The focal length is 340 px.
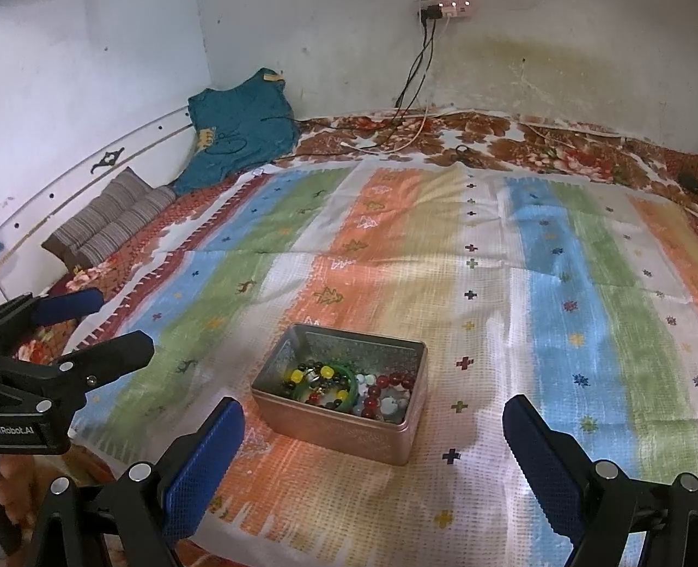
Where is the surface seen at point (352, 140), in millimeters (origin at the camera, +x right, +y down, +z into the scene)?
(5, -449, 986)

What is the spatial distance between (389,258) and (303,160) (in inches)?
23.56

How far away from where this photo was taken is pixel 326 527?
21.4cm

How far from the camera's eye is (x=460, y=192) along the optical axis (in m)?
0.65

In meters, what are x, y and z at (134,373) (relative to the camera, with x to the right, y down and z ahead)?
(-0.299, 0.116, 0.382)

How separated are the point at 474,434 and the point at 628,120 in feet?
3.81

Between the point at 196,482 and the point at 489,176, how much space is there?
2.610ft

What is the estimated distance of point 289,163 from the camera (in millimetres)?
951

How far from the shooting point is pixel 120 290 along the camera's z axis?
0.56 meters

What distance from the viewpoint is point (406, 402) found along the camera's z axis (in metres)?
0.30

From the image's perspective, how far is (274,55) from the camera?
1.07 metres

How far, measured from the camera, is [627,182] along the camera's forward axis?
0.65 metres

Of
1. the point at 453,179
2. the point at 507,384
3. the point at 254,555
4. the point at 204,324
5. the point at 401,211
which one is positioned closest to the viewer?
the point at 254,555

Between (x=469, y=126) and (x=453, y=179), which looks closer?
(x=453, y=179)

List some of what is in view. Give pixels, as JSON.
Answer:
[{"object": "green bangle", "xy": [355, 379]}]

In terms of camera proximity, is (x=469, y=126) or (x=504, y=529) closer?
(x=504, y=529)

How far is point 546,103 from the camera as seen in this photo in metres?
0.84

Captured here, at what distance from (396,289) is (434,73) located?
34.77 inches
